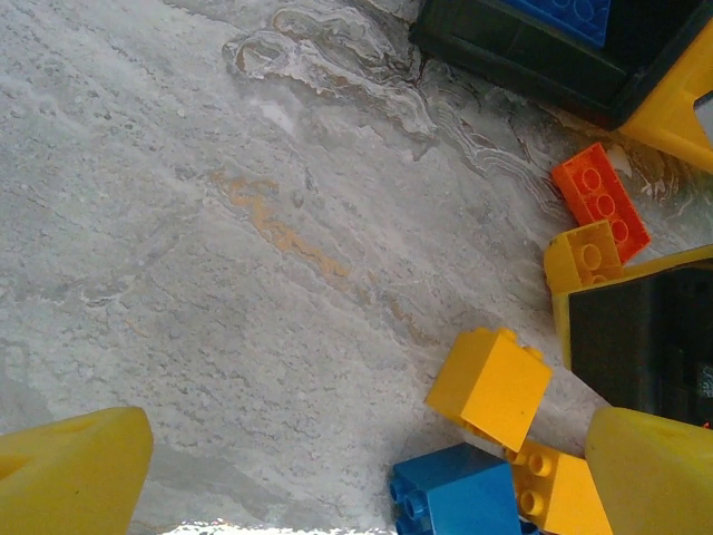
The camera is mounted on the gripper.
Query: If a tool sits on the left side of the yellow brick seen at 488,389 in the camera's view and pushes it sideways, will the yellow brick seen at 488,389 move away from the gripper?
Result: Yes.
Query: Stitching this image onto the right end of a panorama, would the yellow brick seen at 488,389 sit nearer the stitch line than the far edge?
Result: No.
